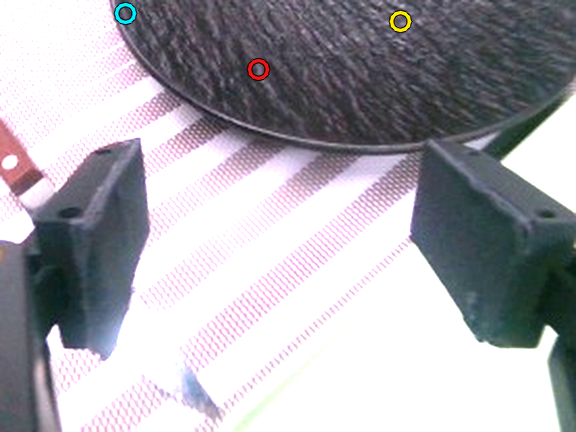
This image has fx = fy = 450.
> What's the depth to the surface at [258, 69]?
7.1 inches.
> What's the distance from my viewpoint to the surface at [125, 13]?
6.9 inches.
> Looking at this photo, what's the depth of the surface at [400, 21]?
7.8 inches.
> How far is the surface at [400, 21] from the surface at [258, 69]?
2.7 inches.
